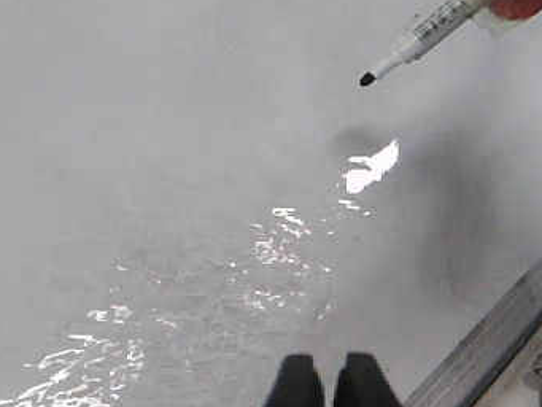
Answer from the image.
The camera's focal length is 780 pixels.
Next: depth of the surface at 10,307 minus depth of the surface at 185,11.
-70 mm

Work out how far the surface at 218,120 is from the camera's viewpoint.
334 mm

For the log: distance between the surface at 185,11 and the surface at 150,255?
110 mm

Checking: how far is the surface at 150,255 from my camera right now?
301 mm

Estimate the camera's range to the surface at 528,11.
313 mm

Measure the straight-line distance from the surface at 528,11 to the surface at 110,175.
179 mm

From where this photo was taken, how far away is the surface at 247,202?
330 mm

